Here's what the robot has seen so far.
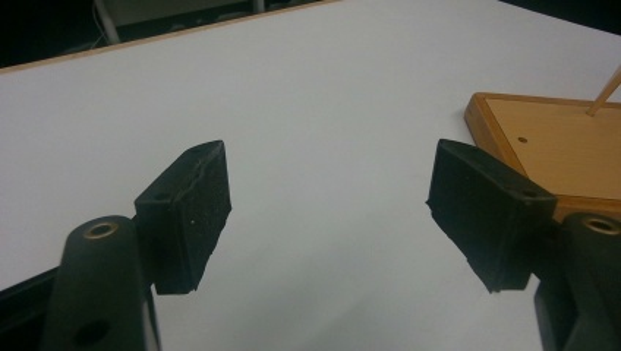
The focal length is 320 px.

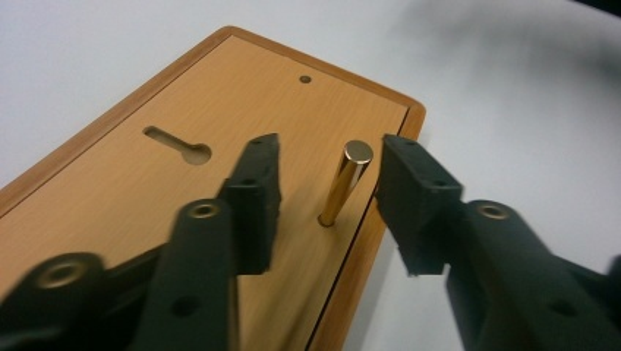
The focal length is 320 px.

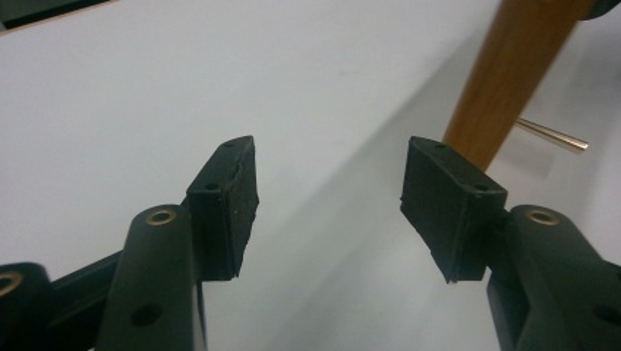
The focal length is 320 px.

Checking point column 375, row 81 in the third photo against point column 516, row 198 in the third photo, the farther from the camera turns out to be point column 375, row 81 in the third photo.
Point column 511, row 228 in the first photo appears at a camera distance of 7.0 cm.
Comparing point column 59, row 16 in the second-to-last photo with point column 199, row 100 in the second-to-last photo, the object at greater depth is point column 59, row 16 in the second-to-last photo.
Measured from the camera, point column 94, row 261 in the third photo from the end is 5.8 cm away.
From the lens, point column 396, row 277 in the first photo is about 16.6 cm away.
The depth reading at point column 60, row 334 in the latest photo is 6.2 cm.
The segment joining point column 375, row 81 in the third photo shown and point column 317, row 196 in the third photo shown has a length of 13.2 cm.
